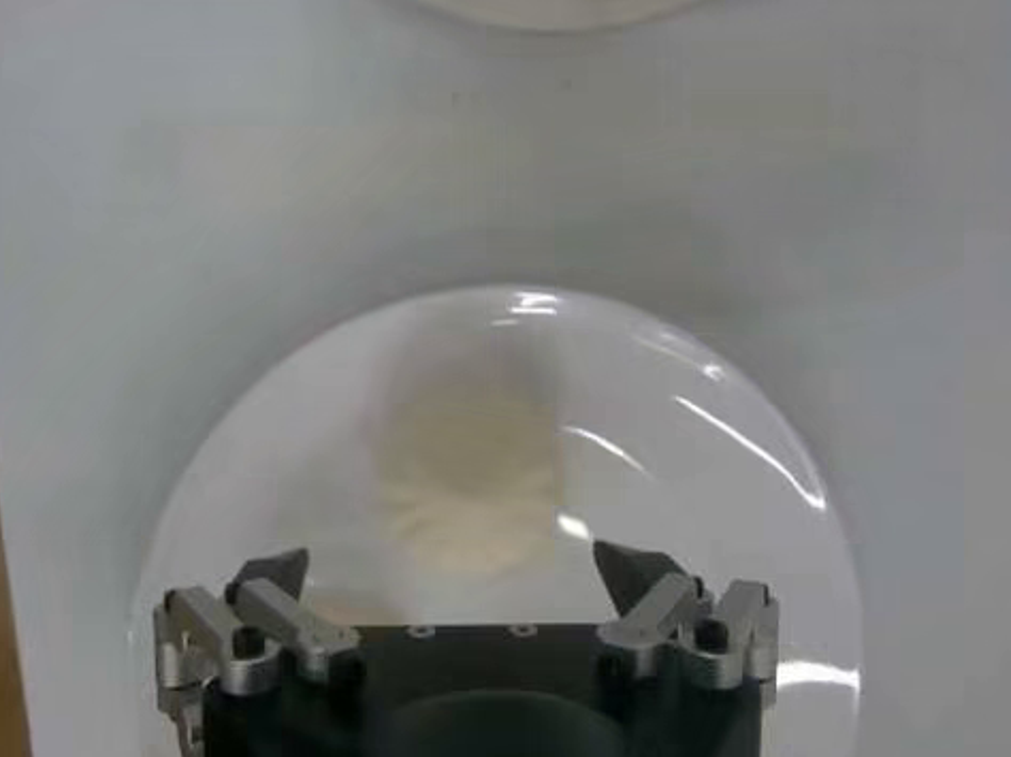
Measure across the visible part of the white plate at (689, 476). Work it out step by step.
Actual size ≈ 29.4 cm
Opposite edges: (156, 532), (843, 532)
Size in pixels = 843 - 156 = 687 px
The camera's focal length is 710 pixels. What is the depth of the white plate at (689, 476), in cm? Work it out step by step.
Distance from the camera = focal length · actual size / size in pixels = 710 · 29.4 / 687 = 30.4 cm
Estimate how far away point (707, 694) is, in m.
0.146
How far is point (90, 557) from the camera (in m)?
0.306
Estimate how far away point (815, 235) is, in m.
0.323
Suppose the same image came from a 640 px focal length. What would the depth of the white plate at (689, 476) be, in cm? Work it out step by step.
Distance from the camera = focal length · actual size / size in pixels = 640 · 29.4 / 687 = 27.4 cm
